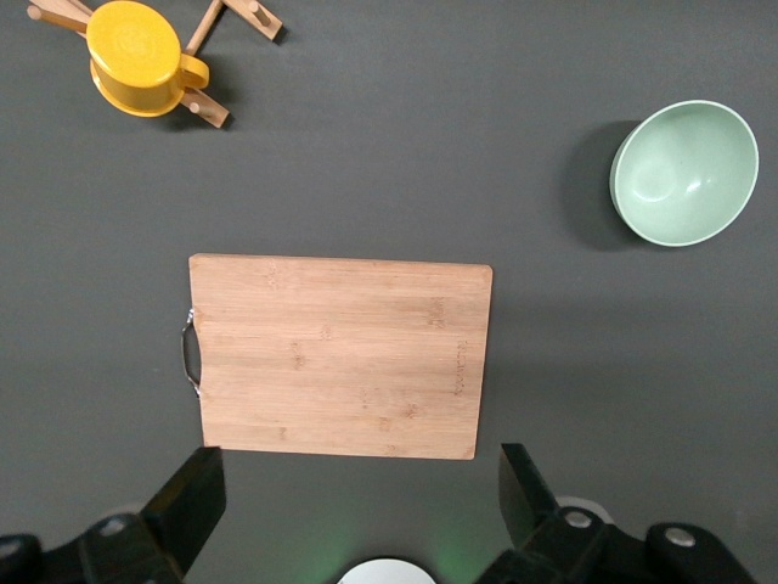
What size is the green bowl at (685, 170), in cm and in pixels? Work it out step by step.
Physical size ≈ 13.1 cm
Edge pixels: (639, 125), (732, 219)
Apparent size = sqrt((732 - 639)^2 + (219 - 125)^2) = 132 px
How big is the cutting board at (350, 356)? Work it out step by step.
Physical size ≈ 32.3 cm
Edge pixels: (201, 351), (482, 362)
Apparent size = sqrt((482 - 201)^2 + (362 - 351)^2) = 281 px
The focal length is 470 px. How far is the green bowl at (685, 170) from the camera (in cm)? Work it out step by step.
Distance = focal length * physical size / apparent size = 470 * 13.1 / 132 = 46.6 cm
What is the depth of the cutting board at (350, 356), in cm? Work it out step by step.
Distance = focal length * physical size / apparent size = 470 * 32.3 / 281 = 54.0 cm
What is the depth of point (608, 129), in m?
0.484
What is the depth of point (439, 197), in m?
0.504
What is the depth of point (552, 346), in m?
0.546
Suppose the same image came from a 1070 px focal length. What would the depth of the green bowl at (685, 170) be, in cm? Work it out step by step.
Distance = focal length * physical size / apparent size = 1070 * 13.1 / 132 = 106.2 cm
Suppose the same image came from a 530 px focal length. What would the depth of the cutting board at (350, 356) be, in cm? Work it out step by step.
Distance = focal length * physical size / apparent size = 530 * 32.3 / 281 = 60.9 cm
